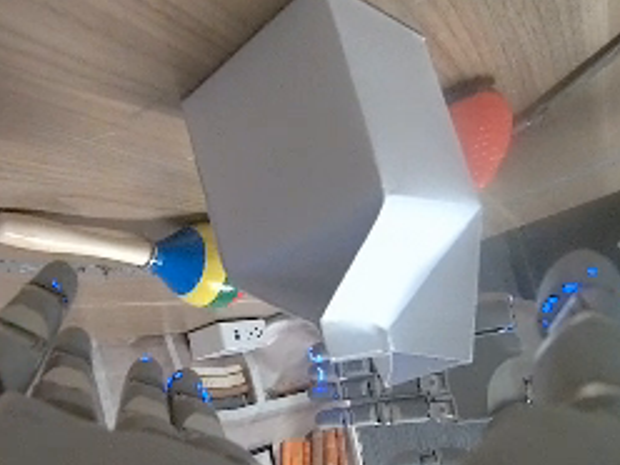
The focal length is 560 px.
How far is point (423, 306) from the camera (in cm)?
22.4
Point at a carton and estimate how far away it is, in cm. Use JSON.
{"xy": [331, 153], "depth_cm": 18.5}
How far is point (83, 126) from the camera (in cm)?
23.8
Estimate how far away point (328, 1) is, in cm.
18.7
